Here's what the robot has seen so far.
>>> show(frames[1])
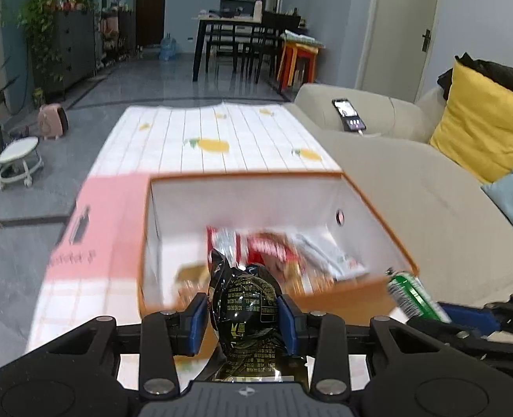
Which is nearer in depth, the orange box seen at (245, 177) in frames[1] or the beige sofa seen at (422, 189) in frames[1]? The orange box
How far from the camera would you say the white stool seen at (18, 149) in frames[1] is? About 112.0 cm
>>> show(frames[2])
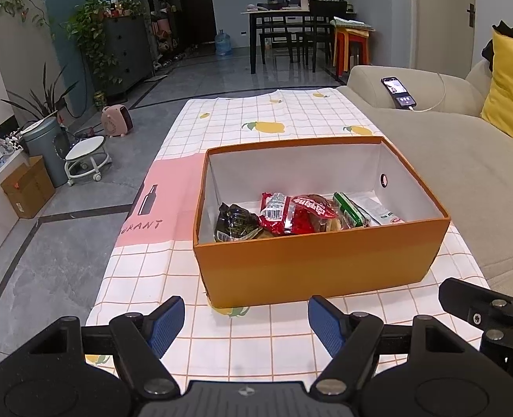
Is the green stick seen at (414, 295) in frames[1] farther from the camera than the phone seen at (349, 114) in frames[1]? Nope
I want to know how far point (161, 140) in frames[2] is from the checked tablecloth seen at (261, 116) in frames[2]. About 113.6 cm
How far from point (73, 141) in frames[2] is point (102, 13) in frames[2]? About 149.4 cm
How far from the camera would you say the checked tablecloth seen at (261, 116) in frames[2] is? About 84.4 cm
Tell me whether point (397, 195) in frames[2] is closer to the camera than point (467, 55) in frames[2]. Yep
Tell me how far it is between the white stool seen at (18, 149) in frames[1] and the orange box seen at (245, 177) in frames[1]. About 142.0 cm
